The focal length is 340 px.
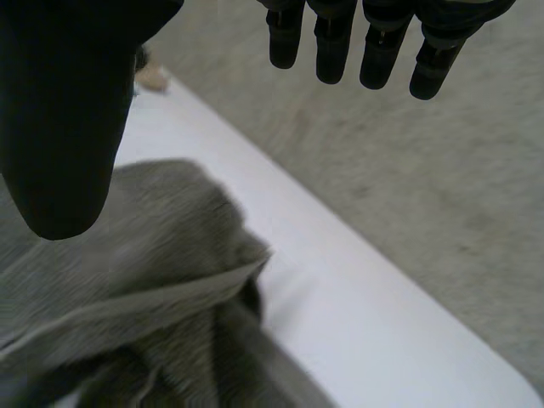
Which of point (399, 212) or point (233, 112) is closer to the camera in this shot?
point (399, 212)

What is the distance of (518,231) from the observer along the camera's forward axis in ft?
1.79

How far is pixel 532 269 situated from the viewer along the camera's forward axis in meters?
0.55

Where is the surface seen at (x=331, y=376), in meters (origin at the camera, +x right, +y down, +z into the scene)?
(0.060, 0.167, 0.316)

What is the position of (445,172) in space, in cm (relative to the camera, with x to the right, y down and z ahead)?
(30.8, -5.1, 57.9)

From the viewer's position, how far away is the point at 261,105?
0.72 metres

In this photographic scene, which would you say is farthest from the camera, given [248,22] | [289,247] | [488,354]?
[248,22]

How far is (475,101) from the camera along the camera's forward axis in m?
0.54

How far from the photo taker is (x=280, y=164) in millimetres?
722

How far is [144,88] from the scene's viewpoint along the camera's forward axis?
641 mm

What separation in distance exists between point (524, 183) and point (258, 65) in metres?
0.53

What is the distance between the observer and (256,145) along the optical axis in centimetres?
74.0

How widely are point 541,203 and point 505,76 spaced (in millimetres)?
208

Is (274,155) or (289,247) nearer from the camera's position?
(289,247)

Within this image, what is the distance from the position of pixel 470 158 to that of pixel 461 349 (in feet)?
1.01

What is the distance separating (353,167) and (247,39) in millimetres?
351

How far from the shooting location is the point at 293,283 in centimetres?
40.3

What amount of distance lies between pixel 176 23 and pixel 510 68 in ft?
2.25

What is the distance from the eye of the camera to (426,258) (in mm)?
618

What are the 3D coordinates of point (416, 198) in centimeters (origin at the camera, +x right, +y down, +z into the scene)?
(26.8, -0.5, 60.9)

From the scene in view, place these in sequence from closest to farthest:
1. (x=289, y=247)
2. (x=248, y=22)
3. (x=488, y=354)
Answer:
1. (x=289, y=247)
2. (x=488, y=354)
3. (x=248, y=22)

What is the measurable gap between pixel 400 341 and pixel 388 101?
1.320 ft
